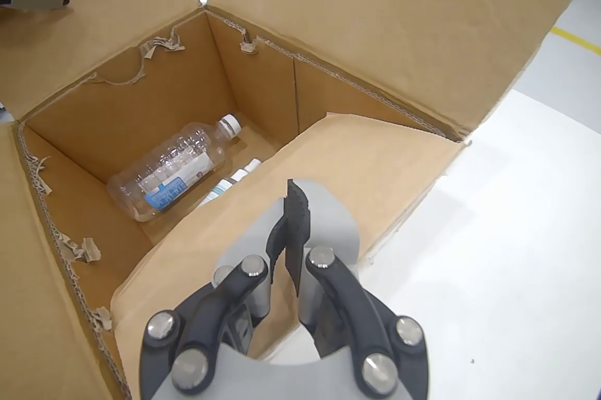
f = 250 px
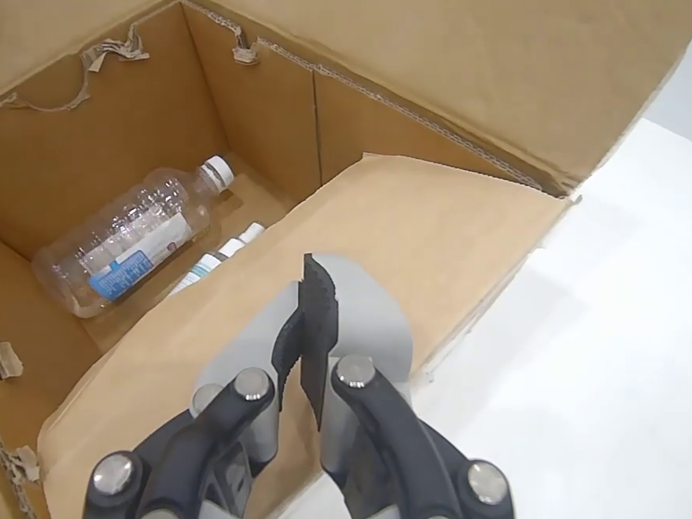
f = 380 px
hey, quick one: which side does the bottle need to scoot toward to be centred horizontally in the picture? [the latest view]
right
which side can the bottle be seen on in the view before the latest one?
left
